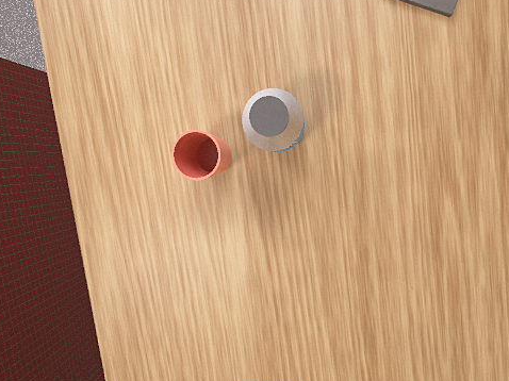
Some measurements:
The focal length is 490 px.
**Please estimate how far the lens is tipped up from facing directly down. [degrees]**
Approximately 7 deg

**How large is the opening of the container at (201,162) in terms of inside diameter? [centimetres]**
Approximately 3.9 cm

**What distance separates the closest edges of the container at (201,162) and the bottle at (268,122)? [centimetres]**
Approximately 2.6 cm

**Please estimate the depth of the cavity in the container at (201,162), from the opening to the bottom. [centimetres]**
Approximately 7.5 cm

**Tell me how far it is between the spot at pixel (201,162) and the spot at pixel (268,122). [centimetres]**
Approximately 14.4 cm

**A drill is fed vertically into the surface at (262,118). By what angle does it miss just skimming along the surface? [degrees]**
Approximately 90 deg

